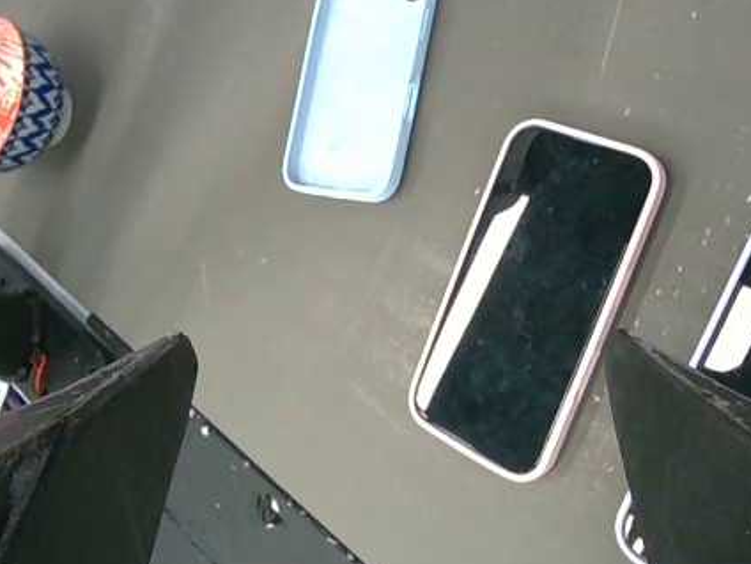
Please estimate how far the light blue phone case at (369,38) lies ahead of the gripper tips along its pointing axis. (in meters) 0.256m.
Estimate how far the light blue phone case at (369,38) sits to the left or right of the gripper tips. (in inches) Left 0.9in.
